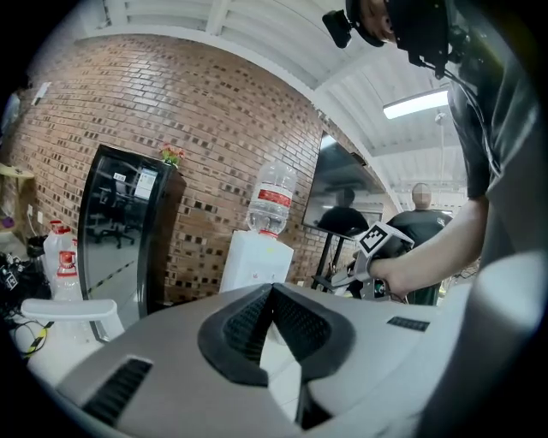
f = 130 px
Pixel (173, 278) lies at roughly 0.78 meters from the camera.
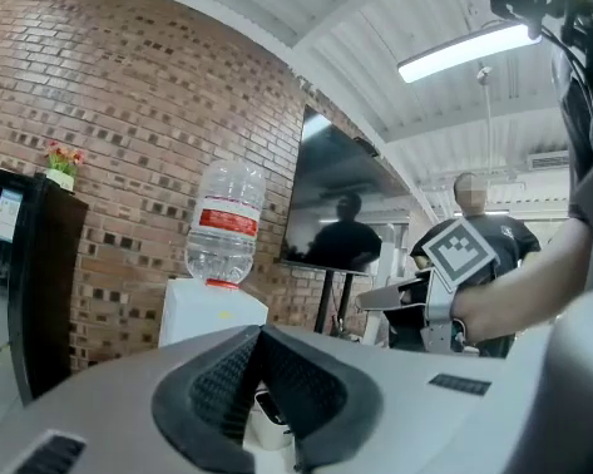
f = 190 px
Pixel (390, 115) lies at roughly 2.18 meters from the camera.
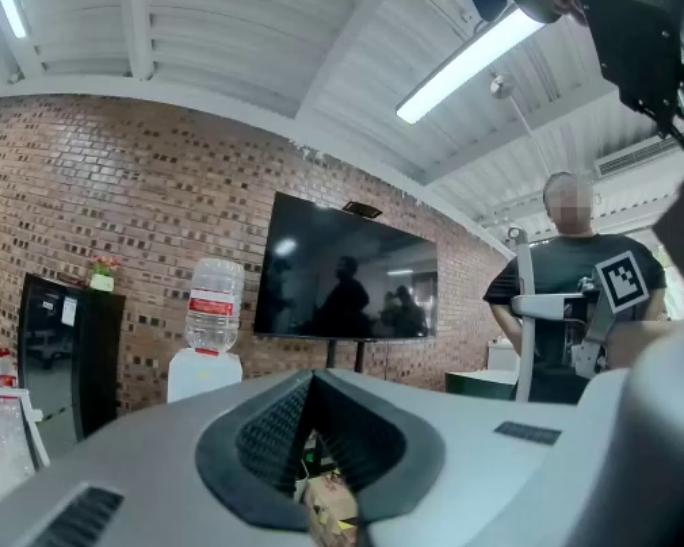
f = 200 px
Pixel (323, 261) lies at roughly 1.08 meters from the camera.
